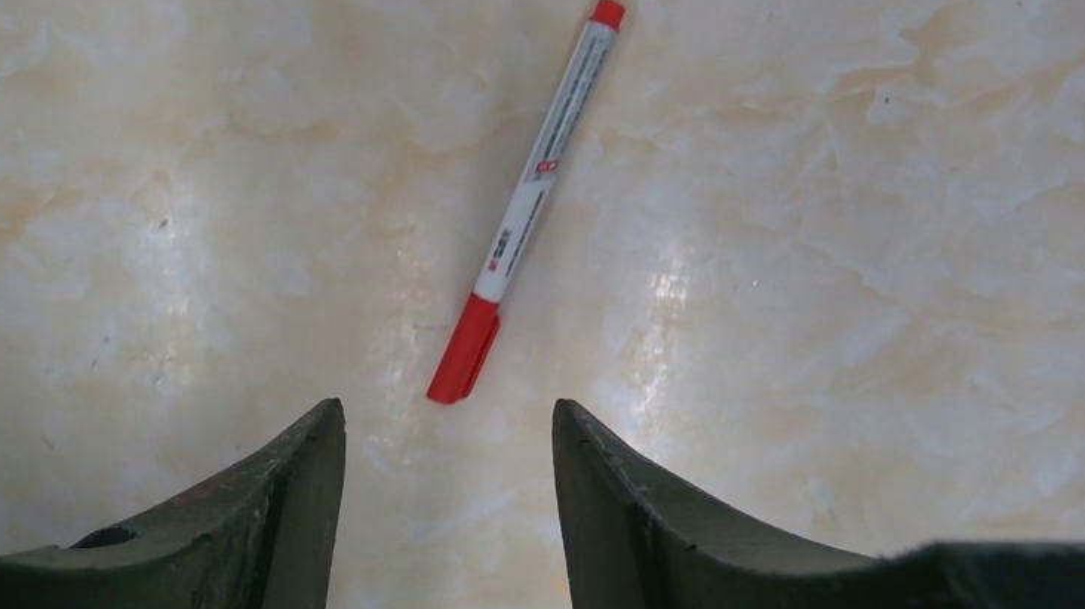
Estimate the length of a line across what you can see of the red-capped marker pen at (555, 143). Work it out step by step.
Real size ≈ 14.1 cm
Endpoints: (445, 401), (617, 1)
Size in the image = √((617 - 445)² + (401 - 1)²) = 435 px
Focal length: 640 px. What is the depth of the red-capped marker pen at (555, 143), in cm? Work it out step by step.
Depth = focal length · real size / size in the image = 640 · 14.1 / 435 = 20.7 cm
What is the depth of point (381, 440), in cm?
24.6
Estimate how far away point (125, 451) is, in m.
0.26
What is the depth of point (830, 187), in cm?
20.6
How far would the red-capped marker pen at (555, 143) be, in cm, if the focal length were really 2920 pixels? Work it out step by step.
Depth = focal length · real size / size in the image = 2920 · 14.1 / 435 = 94.6 cm
